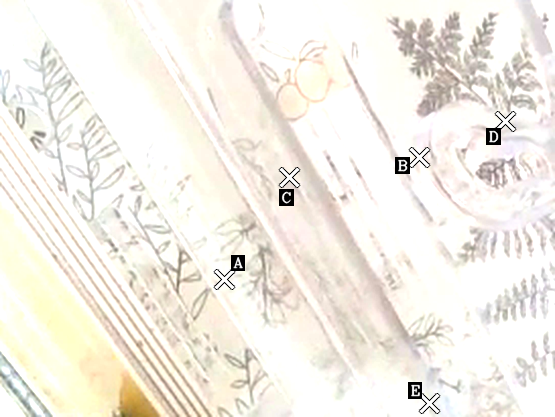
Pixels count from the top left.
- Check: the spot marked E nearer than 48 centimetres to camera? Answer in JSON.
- {"result": true}
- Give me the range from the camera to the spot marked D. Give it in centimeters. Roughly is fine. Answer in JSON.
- {"result_cm": 21}
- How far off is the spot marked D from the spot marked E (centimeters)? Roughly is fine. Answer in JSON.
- {"result_cm": 8}
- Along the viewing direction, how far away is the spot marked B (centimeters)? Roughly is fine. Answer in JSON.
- {"result_cm": 20}
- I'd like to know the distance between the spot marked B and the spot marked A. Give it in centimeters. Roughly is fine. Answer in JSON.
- {"result_cm": 6}
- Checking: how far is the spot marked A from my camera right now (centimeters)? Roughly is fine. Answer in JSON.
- {"result_cm": 17}
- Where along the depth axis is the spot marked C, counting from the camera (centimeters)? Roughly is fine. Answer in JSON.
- {"result_cm": 18}
